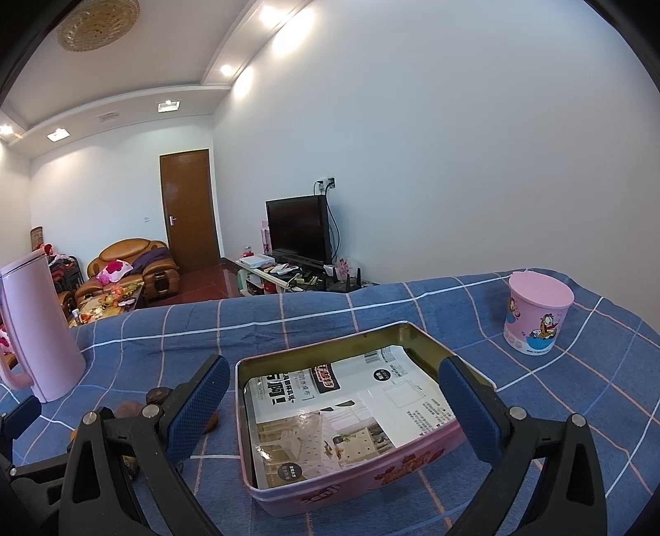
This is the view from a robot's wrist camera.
(1) Check the photo: how much farther is the spot at pixel 229,150 than the spot at pixel 142,277? Use feet. Just the number.
Solution: 1.7
(2) How far back is the spot at pixel 146,129 relative to the spot at pixel 364,485, as seen by the camera? Use feet. Just the number.
Solution: 8.5
(3) Which is closer: the spot at pixel 513,283, the spot at pixel 172,222?
Solution: spot at pixel 513,283
(4) Give me the direct distance from the spot at pixel 142,277 to the spot at pixel 172,222. Use feet. Just the number.
Solution: 4.6
